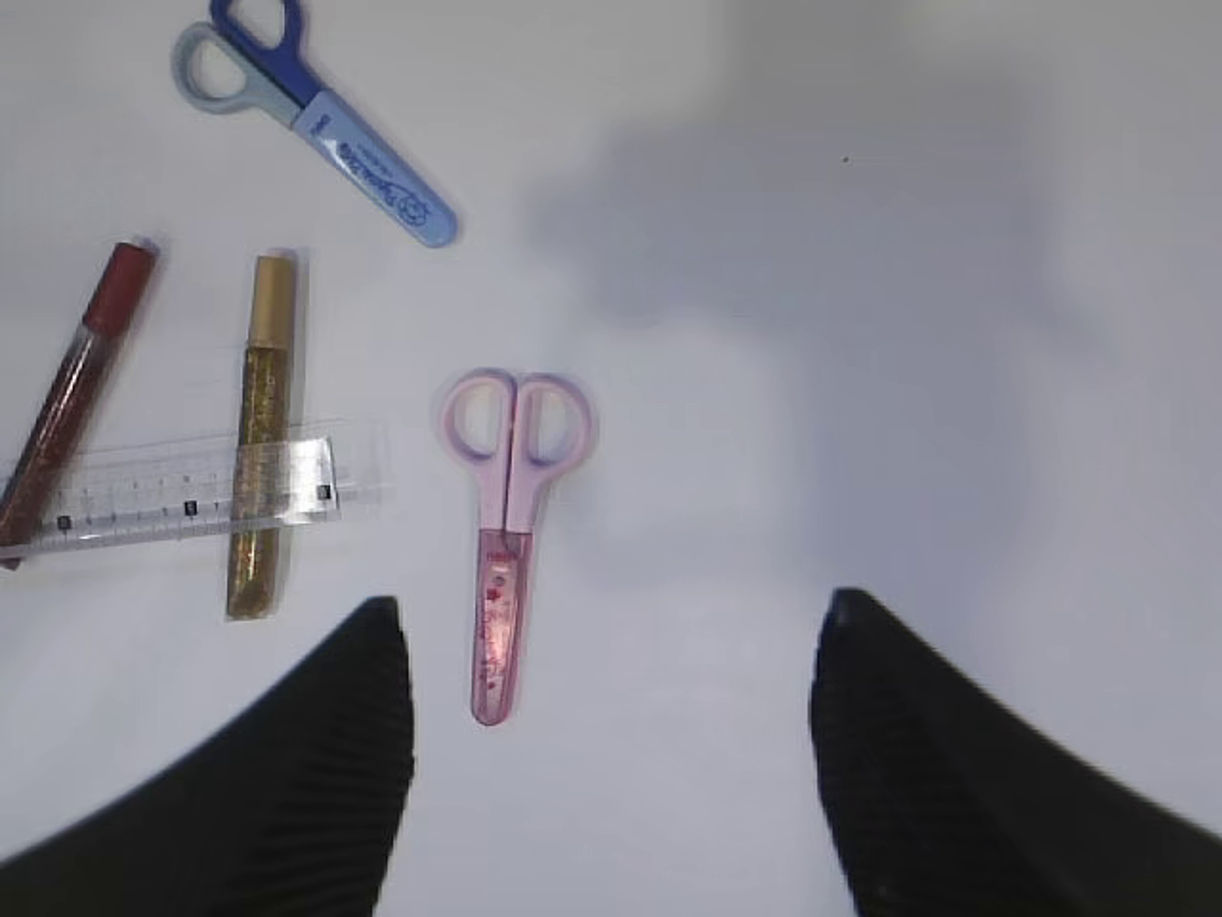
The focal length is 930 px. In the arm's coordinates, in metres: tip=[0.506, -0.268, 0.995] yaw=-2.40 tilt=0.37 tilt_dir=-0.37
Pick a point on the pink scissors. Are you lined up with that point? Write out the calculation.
Pink scissors: at (503, 553)
Spot straight below the gripper: (695, 440)
Gap right in the picture ≈ -0.066 m
Gap up in the picture ≈ -0.040 m
Picture right, in the arm's axes = (cos(yaw), sin(yaw)) = (cos(-2.40), sin(-2.40)) = (-0.737, -0.675)
Picture up, in the arm's axes = (-sin(yaw), cos(yaw)) = (0.675, -0.737)
Move = gap right * picture right + gap up * picture up = -0.066 * (-0.737, -0.675) + (-0.040) * (0.675, -0.737) = (0.022, 0.074) m
Target = tip + move = (0.506, -0.268) + (0.022, 0.074) = (0.528, -0.194) m
Length of the move = sqrt(0.022^2 + 0.074^2) = 0.077 m
Lined up (within 0.02 m)? 0.077 >= 0.02, so no
